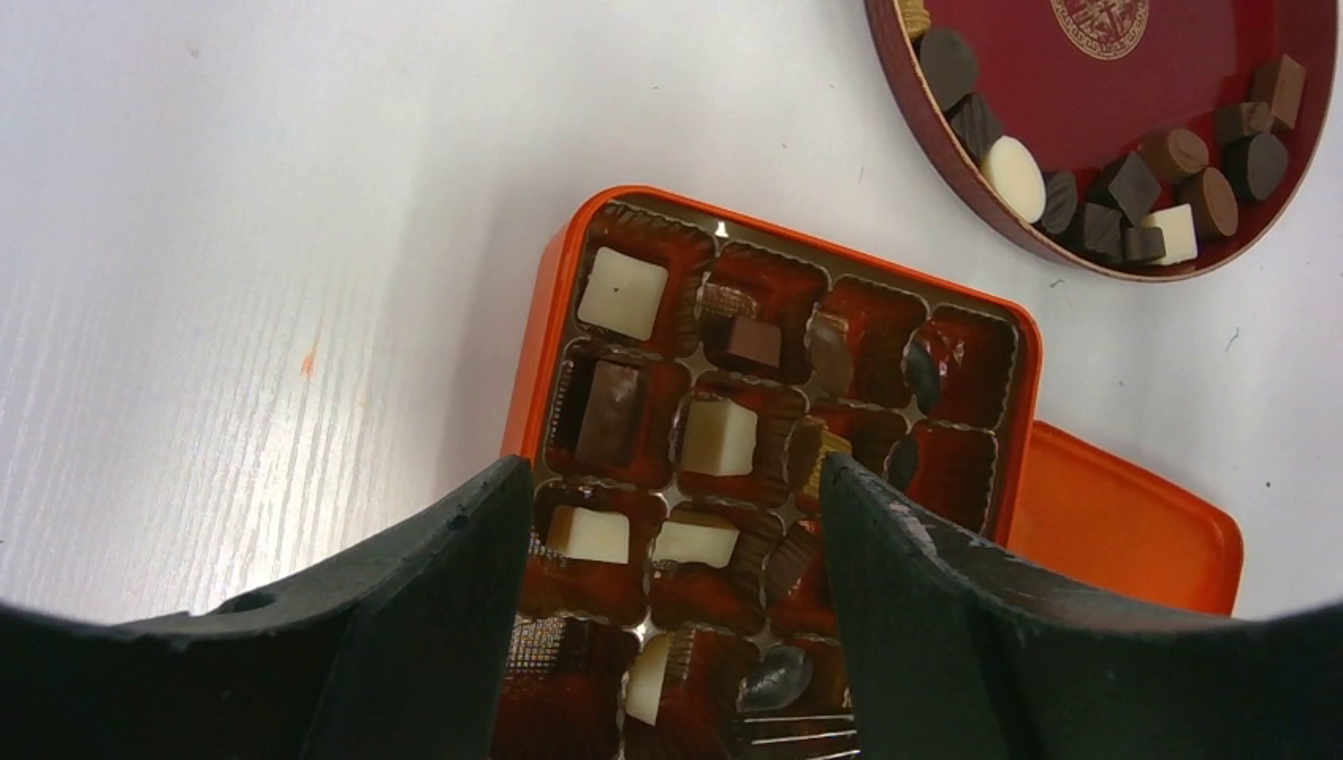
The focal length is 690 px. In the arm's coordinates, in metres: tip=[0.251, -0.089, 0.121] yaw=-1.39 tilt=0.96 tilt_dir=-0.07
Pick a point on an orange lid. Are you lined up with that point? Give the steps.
Orange lid: at (1112, 526)
Where the gripper would land if lowered straight down: (592, 447)
Error right in the image: about 0.276 m
Error up in the image: about -0.048 m
Image right, in the arm's axes = (cos(yaw), sin(yaw)) = (cos(-1.39), sin(-1.39)) = (0.180, -0.984)
Image up, in the arm's axes = (-sin(yaw), cos(yaw)) = (0.984, 0.180)
Move = error right * image right + error up * image up = 0.276 * (0.180, -0.984) + (-0.048) * (0.984, 0.180) = (0.002, -0.280) m
Goal = tip + move = (0.251, -0.089) + (0.002, -0.280) = (0.253, -0.369) m
Length of the move = sqrt(0.002^2 + (-0.280)^2) = 0.280 m
Lined up (within 0.02 m)? 0.280 >= 0.02, so no
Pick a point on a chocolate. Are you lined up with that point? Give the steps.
Chocolate: at (1256, 157)
Where the gripper would land if lowered straight down: (592, 447)
Error right in the image: about 0.358 m
Error up in the image: about 0.143 m
Image right, in the arm's axes = (cos(yaw), sin(yaw)) = (cos(-1.39), sin(-1.39)) = (0.180, -0.984)
Image up, in the arm's axes = (-sin(yaw), cos(yaw)) = (0.984, 0.180)
Move = error right * image right + error up * image up = 0.358 * (0.180, -0.984) + 0.143 * (0.984, 0.180) = (0.205, -0.327) m
Goal = tip + move = (0.251, -0.089) + (0.205, -0.327) = (0.456, -0.416) m
Length of the move = sqrt(0.205^2 + (-0.327)^2) = 0.386 m
Lined up (within 0.02 m)? 0.386 >= 0.02, so no
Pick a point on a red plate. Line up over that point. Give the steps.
Red plate: at (1088, 83)
Where the gripper would land if lowered straight down: (592, 447)
Error right in the image: about 0.255 m
Error up in the image: about 0.173 m
Image right, in the arm's axes = (cos(yaw), sin(yaw)) = (cos(-1.39), sin(-1.39)) = (0.180, -0.984)
Image up, in the arm's axes = (-sin(yaw), cos(yaw)) = (0.984, 0.180)
Move = error right * image right + error up * image up = 0.255 * (0.180, -0.984) + 0.173 * (0.984, 0.180) = (0.216, -0.220) m
Goal = tip + move = (0.251, -0.089) + (0.216, -0.220) = (0.467, -0.309) m
Length of the move = sqrt(0.216^2 + (-0.220)^2) = 0.308 m
Lined up already (within 0.02 m)? 0.308 >= 0.02, so no
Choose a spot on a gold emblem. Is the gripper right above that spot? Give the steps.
Gold emblem: at (1103, 35)
Where the gripper would land if lowered straight down: (592, 447)
Error right in the image: about 0.266 m
Error up in the image: about 0.199 m
Image right, in the arm's axes = (cos(yaw), sin(yaw)) = (cos(-1.39), sin(-1.39)) = (0.180, -0.984)
Image up, in the arm's axes = (-sin(yaw), cos(yaw)) = (0.984, 0.180)
Move = error right * image right + error up * image up = 0.266 * (0.180, -0.984) + 0.199 * (0.984, 0.180) = (0.244, -0.226) m
Goal = tip + move = (0.251, -0.089) + (0.244, -0.226) = (0.495, -0.315) m
Length of the move = sqrt(0.244^2 + (-0.226)^2) = 0.333 m
Lined up (within 0.02 m)? 0.333 >= 0.02, so no
